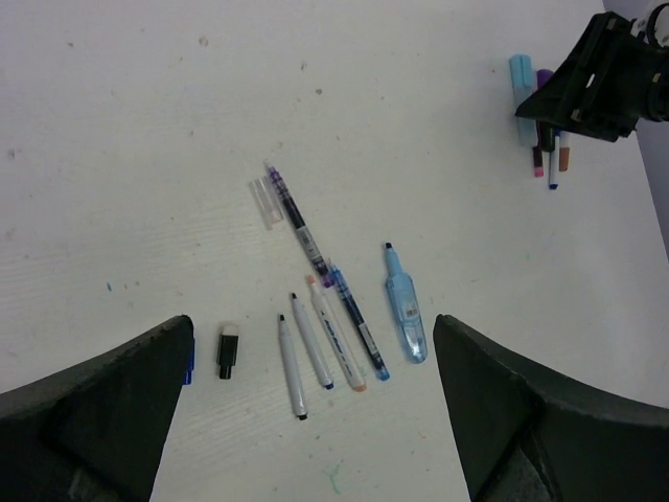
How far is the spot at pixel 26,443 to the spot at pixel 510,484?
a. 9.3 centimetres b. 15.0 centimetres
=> a.
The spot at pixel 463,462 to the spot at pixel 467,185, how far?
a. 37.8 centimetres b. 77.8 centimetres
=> a.
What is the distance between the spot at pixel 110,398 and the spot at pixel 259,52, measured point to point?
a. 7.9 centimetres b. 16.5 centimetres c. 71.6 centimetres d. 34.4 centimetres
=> d.
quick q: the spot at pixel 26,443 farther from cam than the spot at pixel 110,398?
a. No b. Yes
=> a.
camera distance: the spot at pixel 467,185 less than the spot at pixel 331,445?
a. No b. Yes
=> a.
